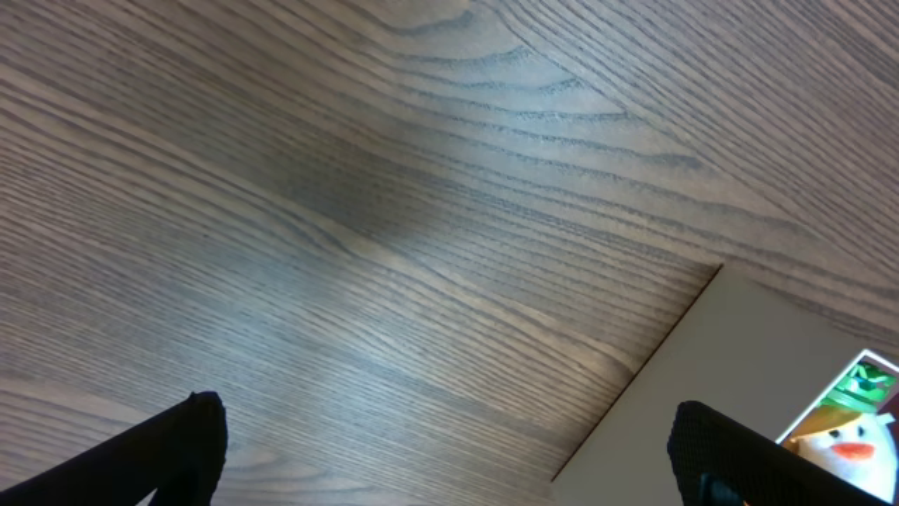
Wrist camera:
From the current fingertip position, the white plush bird is reached by moving twenty-four centimetres to the right, fifteen centimetres down and thirteen centimetres forward.
